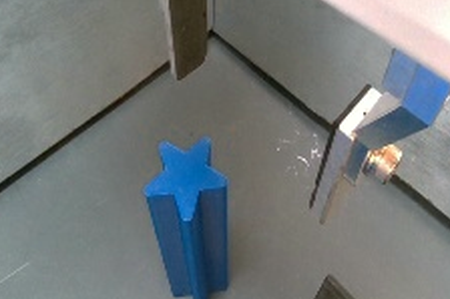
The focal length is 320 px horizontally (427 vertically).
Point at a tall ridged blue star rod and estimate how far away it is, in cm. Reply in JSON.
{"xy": [187, 203], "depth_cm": 15.8}
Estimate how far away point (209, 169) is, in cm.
16.9
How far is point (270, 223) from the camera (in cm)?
27.0
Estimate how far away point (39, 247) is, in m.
0.260
